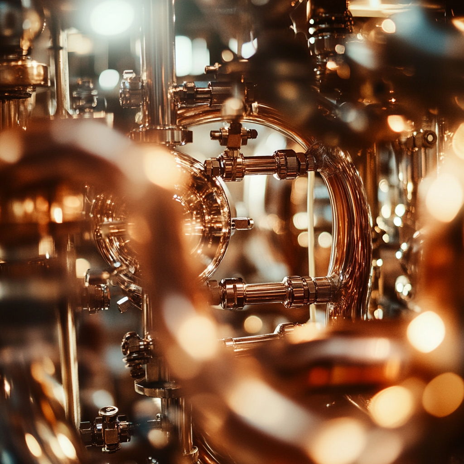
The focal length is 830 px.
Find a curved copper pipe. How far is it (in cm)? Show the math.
Location: (342, 210)
Endpoints: (258, 103), (366, 311)
Size in the image = √((366 − 258)² + (311 − 103)²) = 234 px
Actual size ≈ 20.8 cm
Depth = focal length × actual size ÷ size in the image = 830 × 20.8 ÷ 234 = 73.8 cm
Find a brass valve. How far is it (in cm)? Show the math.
Location: (107, 430)
Endpoints: (80, 436), (133, 425)
Size in the image = √((133 − 80)² + (436 − 425)²) = 54 px
Actual size ≈ 4.4 cm
Depth = focal length × actual size ÷ size in the image = 830 × 4.4 ÷ 54 = 67.6 cm
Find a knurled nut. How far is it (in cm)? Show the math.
Location: (233, 293)
Endpoints: (232, 278), (234, 308)
Size in the image = √((234 − 232)² + (308 − 278)²) = 30 px
Actual size ≈ 2.5 cm
Depth = focal length × actual size ÷ size in the image = 830 × 2.5 ÷ 30 = 69.2 cm
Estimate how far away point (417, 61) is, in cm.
71.3
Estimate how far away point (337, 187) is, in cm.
74.7
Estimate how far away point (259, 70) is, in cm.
73.2
